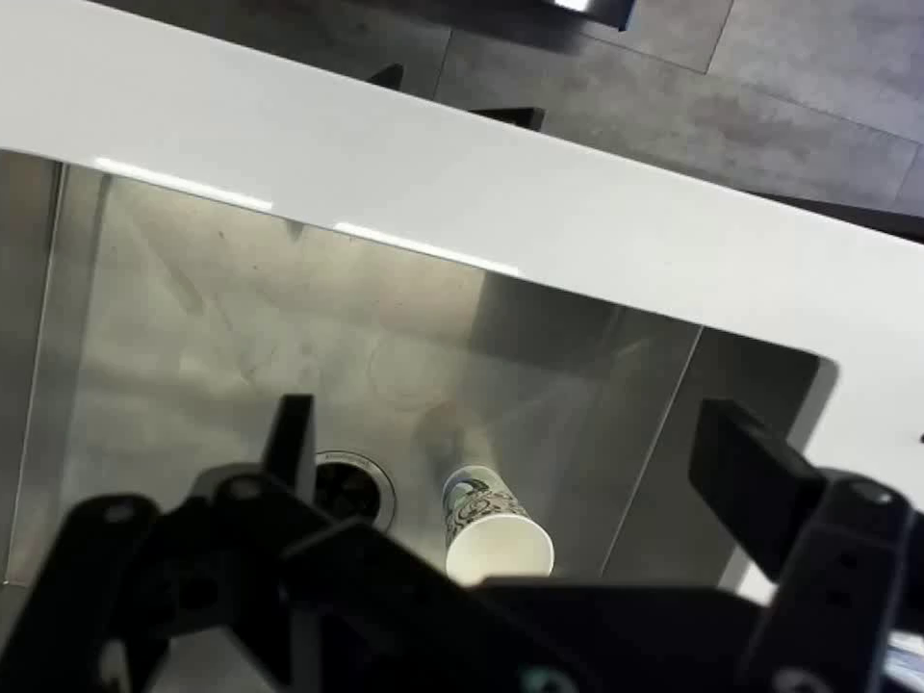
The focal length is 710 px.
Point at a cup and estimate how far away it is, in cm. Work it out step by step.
Location: (484, 520)
Edges: (445, 525), (535, 522)
Apparent span = sqrt((535 - 445)^2 + (525 - 522)^2) = 90 px
Physical span ≈ 7.4 cm
Distance = focal length * physical span / apparent span = 710 * 7.4 / 90 = 58.4 cm
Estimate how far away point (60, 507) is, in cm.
64.7
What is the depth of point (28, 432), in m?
0.622
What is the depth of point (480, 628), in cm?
7.6
